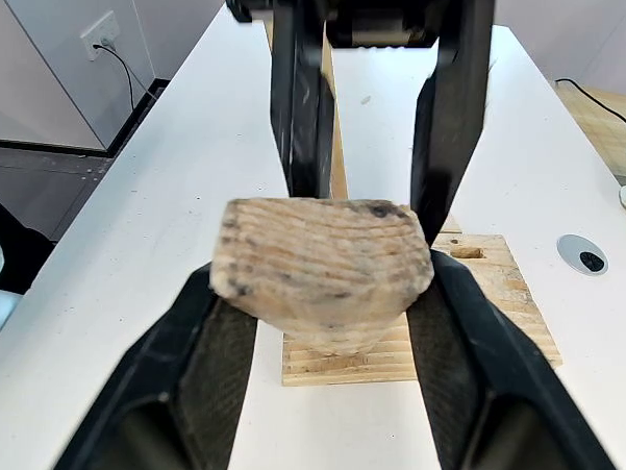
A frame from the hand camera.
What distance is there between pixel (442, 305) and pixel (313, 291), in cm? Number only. 2.7
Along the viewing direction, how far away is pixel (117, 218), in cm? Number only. 34.9
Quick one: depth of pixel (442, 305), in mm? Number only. 64
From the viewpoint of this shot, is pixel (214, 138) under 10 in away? No
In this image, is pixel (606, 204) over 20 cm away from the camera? Yes
